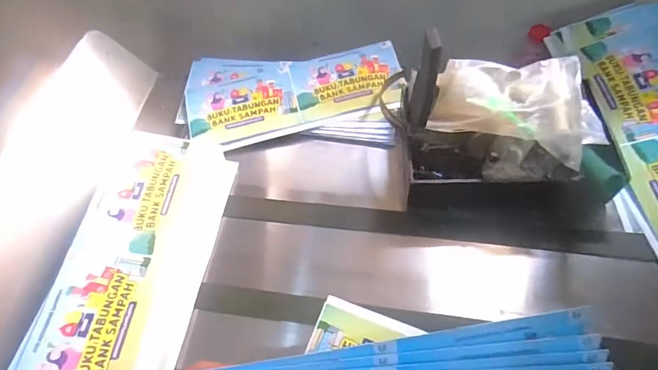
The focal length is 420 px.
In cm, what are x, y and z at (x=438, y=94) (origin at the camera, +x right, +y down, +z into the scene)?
(13.5, -11.3, 53.1)

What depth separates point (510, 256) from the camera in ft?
1.632

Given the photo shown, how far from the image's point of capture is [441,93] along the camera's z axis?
527 mm

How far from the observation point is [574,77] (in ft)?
1.630

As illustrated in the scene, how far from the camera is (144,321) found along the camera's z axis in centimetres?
41.9

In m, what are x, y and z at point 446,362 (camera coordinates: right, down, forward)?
(0.088, 0.132, 0.321)

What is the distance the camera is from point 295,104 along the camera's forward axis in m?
0.590

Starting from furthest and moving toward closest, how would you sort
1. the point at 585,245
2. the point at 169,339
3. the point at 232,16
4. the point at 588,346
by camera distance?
the point at 232,16 → the point at 585,245 → the point at 169,339 → the point at 588,346

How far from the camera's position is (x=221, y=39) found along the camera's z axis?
82.4 cm

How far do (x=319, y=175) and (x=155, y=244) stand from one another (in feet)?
0.690

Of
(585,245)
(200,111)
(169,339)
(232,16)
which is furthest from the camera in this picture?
(232,16)

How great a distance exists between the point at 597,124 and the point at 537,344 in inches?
11.29

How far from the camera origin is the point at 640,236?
0.469m

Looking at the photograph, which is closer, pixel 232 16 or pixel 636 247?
pixel 636 247

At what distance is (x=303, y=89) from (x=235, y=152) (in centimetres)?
13.3

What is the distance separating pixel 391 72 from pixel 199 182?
0.304 m

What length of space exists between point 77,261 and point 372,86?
0.422 m

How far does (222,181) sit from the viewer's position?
1.762ft

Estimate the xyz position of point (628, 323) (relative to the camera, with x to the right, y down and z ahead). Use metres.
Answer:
(0.305, 0.142, 0.445)

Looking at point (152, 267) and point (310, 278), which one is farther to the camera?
point (310, 278)

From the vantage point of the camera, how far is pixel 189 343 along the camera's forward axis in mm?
486

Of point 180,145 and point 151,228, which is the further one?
point 180,145

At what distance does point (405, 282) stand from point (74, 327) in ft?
1.158
